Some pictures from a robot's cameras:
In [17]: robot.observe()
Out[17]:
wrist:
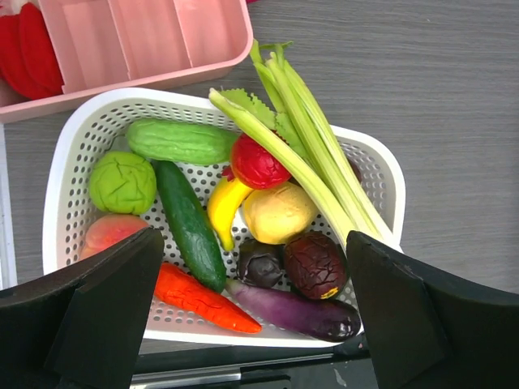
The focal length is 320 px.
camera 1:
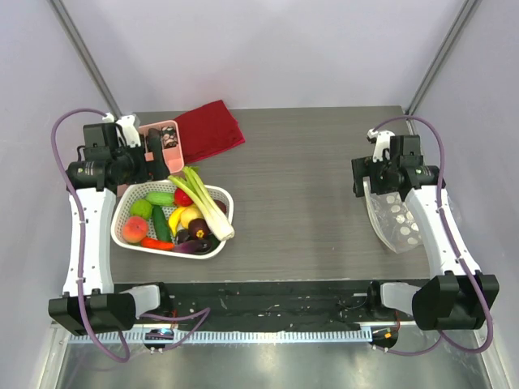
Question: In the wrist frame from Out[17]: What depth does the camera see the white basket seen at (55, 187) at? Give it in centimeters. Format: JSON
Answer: {"answer_cm": 28.5}

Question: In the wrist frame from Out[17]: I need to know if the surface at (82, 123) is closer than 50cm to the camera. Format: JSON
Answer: {"answer": true}

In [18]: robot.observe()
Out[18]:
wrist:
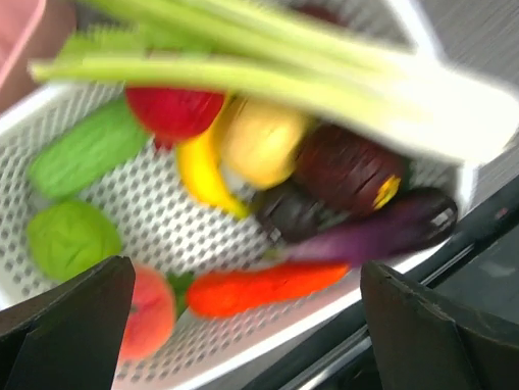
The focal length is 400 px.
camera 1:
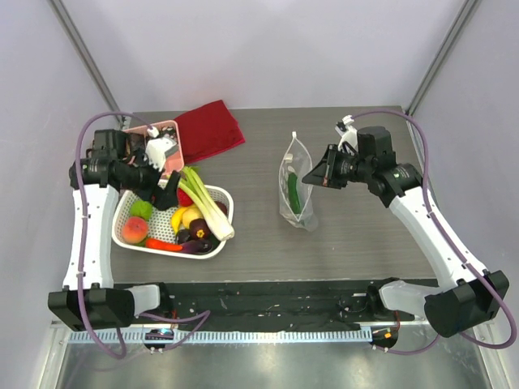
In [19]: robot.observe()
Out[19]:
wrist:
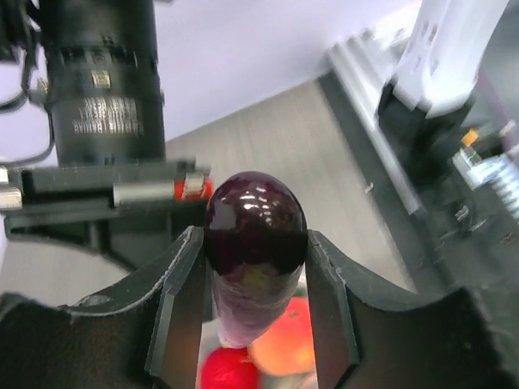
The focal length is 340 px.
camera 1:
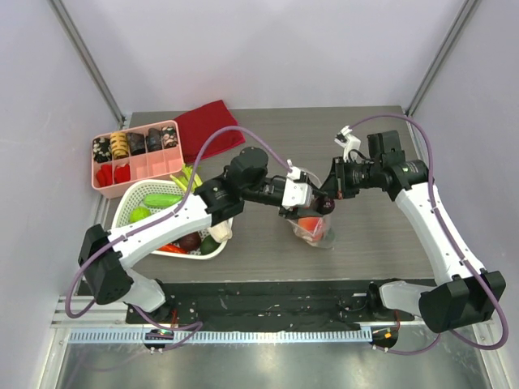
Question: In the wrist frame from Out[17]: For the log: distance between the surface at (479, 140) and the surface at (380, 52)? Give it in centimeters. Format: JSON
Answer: {"answer_cm": 19.9}

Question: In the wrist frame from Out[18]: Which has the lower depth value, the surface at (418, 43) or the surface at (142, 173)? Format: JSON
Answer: {"answer": "surface at (418, 43)"}

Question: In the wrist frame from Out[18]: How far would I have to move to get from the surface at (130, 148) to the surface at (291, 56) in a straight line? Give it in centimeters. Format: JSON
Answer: {"answer_cm": 14.9}

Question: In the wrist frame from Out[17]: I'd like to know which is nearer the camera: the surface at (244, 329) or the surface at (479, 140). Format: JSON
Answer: {"answer": "surface at (244, 329)"}

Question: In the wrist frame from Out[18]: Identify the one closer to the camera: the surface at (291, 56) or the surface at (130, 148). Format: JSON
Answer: {"answer": "surface at (291, 56)"}

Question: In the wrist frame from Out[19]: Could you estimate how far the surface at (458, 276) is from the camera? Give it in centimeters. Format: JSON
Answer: {"answer_cm": 37.7}

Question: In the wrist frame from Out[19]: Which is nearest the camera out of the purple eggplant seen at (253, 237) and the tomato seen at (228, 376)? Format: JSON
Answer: {"answer": "purple eggplant"}

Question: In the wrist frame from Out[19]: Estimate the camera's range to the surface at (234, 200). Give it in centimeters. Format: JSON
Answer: {"answer_cm": 12.8}

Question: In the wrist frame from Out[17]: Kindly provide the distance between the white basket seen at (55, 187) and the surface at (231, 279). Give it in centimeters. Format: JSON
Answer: {"answer_cm": 21.4}

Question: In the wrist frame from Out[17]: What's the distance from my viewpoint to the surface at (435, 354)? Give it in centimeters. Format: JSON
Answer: {"answer_cm": 7.6}

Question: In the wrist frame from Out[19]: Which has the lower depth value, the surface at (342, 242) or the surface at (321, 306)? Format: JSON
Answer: {"answer": "surface at (321, 306)"}

